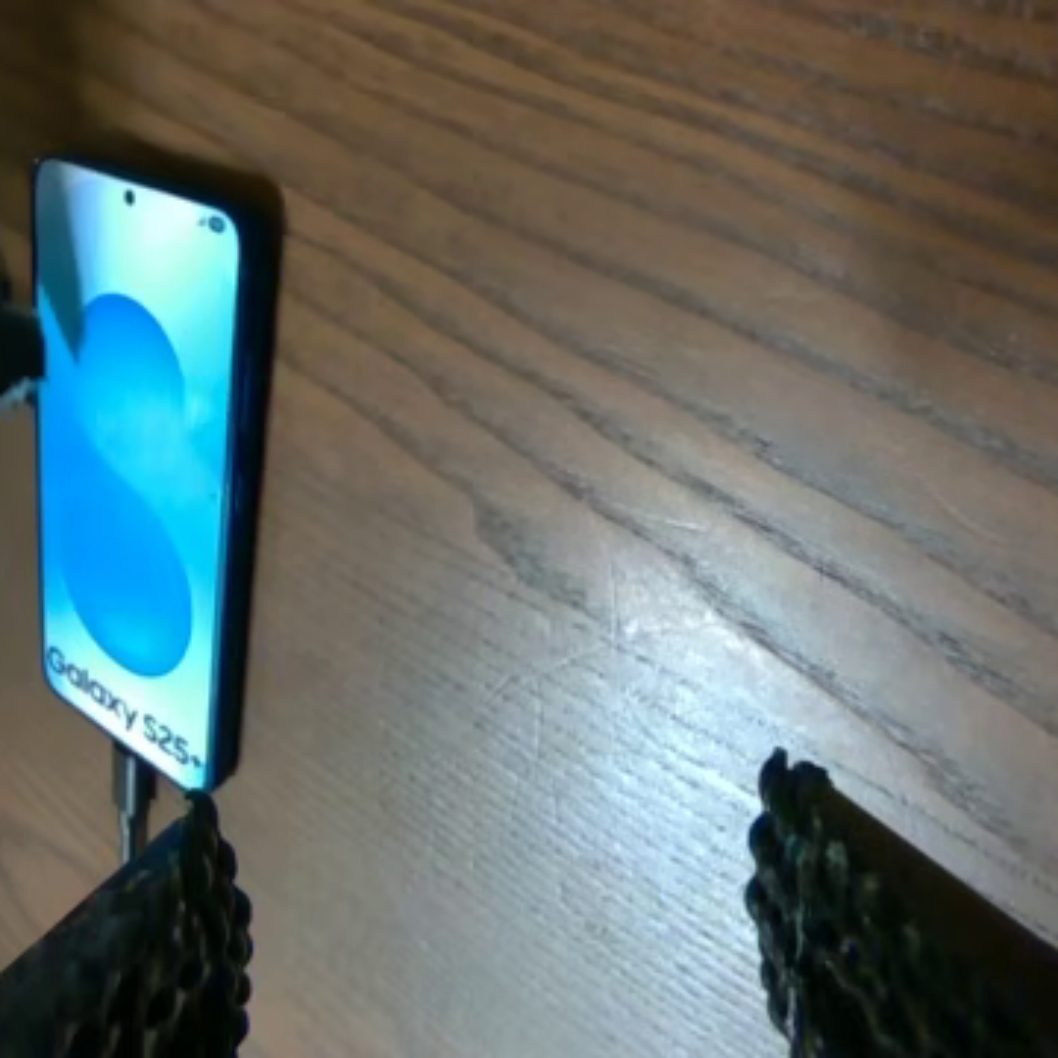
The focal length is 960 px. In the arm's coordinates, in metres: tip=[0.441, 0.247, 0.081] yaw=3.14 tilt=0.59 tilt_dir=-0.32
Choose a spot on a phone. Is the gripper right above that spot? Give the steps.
Phone: at (163, 224)
Spot straight below the gripper: (737, 619)
Offset right in the picture ≈ -0.126 m
Offset up in the picture ≈ 0.068 m
Picture right, in the arm's axes = (cos(yaw), sin(yaw)) = (cos(3.14), sin(3.14)) = (-1.000, 0.002)
Picture up, in the arm's axes = (-sin(yaw), cos(yaw)) = (-0.002, -1.000)
Move = offset right × picture right + offset up × picture up = -0.126 × (-1.000, 0.002) + 0.068 × (-0.002, -1.000) = (0.126, -0.068) m
Goal = tip + move = (0.441, 0.247) + (0.126, -0.068) = (0.567, 0.179) m
Length of the move = √(0.126² + (-0.068)²) = 0.143 m
Lined up (within 0.02 m)? 0.143 ≥ 0.02, so no
